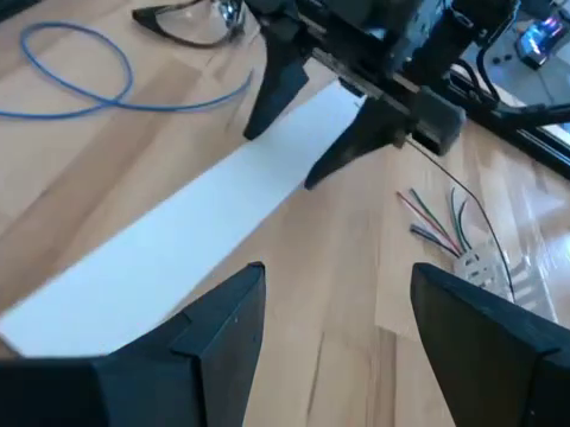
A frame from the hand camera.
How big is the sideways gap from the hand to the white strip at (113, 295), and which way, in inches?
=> 4.4 in left or so.
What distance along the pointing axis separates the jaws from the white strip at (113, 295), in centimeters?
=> 7.5 cm.
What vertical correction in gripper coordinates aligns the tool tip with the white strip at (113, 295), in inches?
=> It's 2.0 in down in the gripper's frame.
